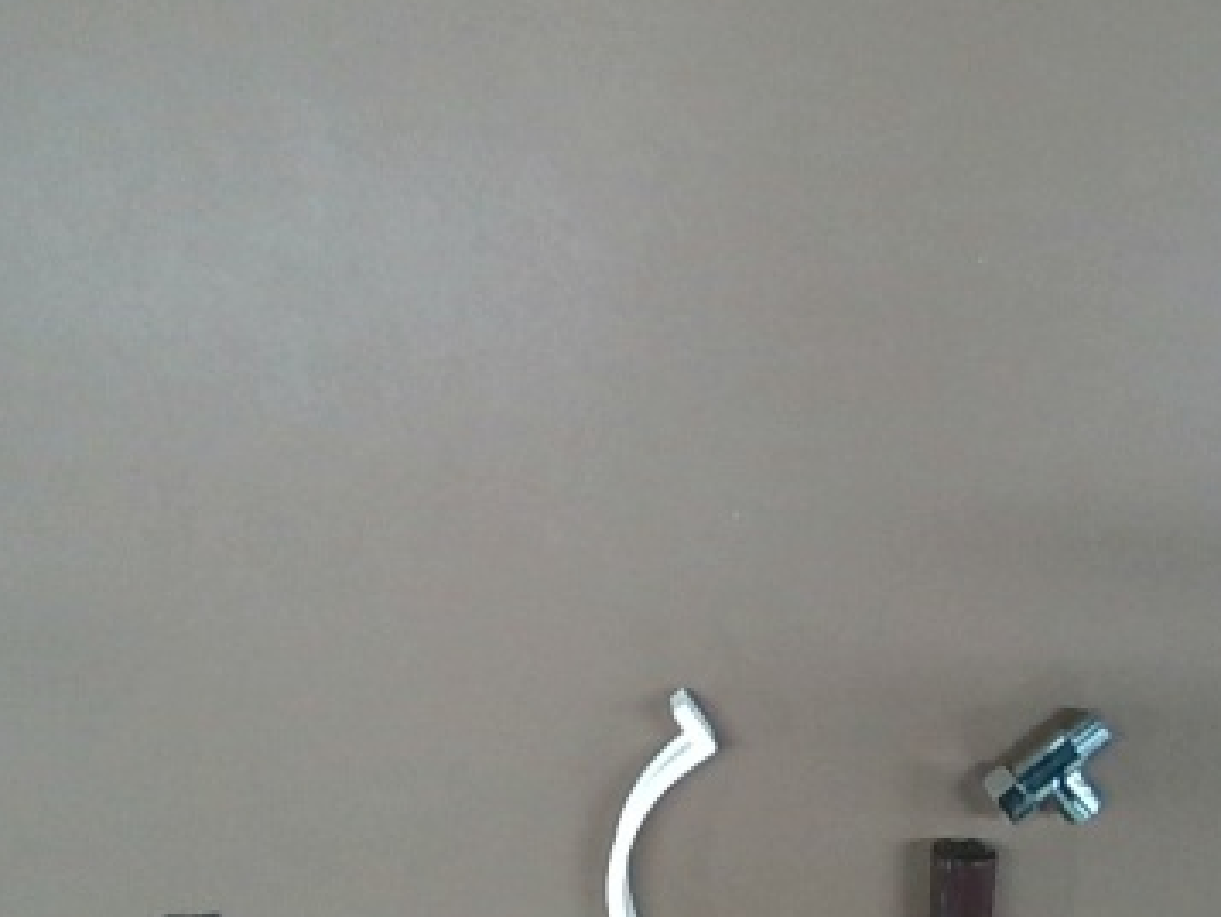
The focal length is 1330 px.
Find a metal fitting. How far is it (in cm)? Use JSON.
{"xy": [1044, 775], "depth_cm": 58.5}
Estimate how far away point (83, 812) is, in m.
0.62
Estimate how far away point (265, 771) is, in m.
0.61
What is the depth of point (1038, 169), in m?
0.58
